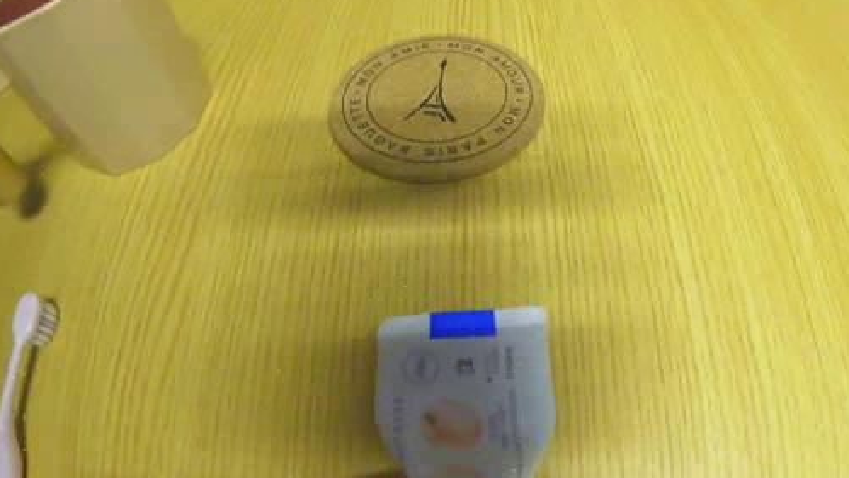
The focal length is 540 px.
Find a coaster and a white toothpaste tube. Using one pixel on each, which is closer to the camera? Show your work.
Coaster: at (436, 116), depth ≈ 22.5 cm
White toothpaste tube: at (467, 376), depth ≈ 14.0 cm
Comparison: 14.0 < 22.5
Closer: white toothpaste tube
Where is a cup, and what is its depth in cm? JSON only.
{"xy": [87, 48], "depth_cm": 15.4}
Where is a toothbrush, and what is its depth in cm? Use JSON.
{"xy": [34, 312], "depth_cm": 17.4}
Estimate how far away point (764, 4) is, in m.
0.28
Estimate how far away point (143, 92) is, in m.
0.19
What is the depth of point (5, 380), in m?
0.16
